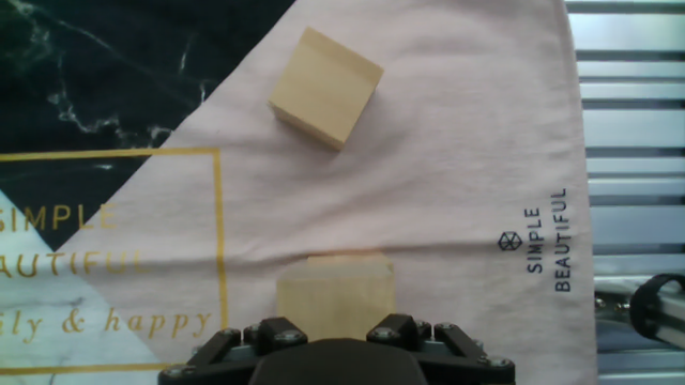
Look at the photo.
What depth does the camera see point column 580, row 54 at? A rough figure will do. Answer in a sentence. Point column 580, row 54 is at a depth of 396 mm.
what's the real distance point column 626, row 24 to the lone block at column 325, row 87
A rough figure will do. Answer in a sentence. The actual distance between point column 626, row 24 and the lone block at column 325, row 87 is close to 262 mm.
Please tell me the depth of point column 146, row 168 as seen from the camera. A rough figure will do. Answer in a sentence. The camera is separated from point column 146, row 168 by 378 mm.
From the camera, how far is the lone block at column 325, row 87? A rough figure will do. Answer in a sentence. Along the camera's viewing axis, the lone block at column 325, row 87 is 326 mm out.
